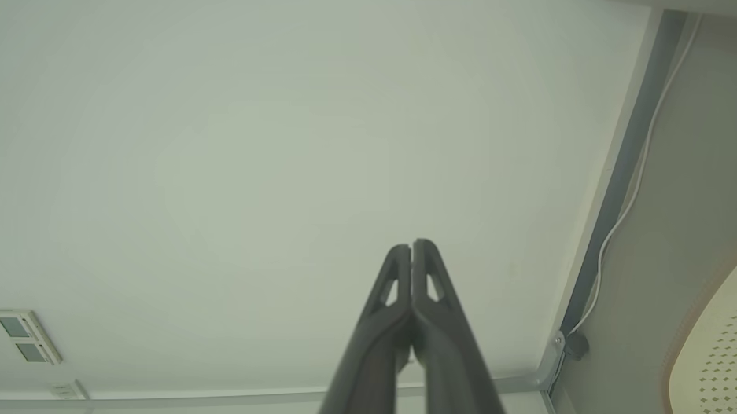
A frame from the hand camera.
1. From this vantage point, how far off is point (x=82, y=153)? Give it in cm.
Roughly 72.7 centimetres
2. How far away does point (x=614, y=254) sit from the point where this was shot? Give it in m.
Roughly 0.800 metres
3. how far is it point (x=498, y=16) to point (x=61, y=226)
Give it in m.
Roughly 0.898 metres
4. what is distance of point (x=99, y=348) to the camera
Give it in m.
Roughly 0.972 metres
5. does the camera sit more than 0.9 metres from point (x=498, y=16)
Nope
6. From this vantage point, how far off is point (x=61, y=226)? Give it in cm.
Roughly 80.3 centimetres
